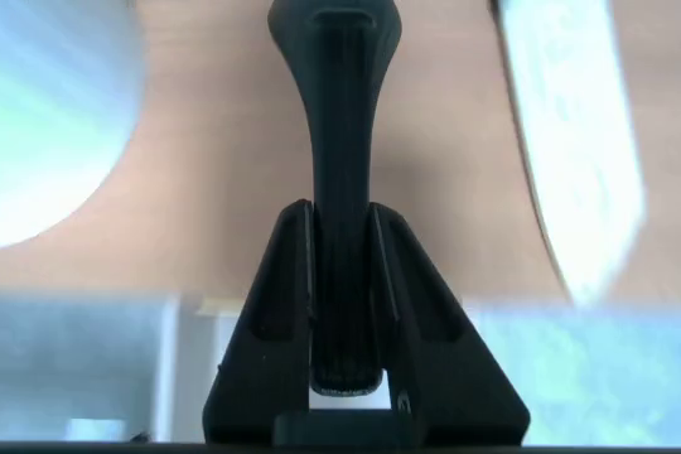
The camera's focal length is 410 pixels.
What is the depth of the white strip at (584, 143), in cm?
21.4
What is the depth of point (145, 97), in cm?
24.1
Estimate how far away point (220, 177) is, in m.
0.228
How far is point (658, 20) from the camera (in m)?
0.219
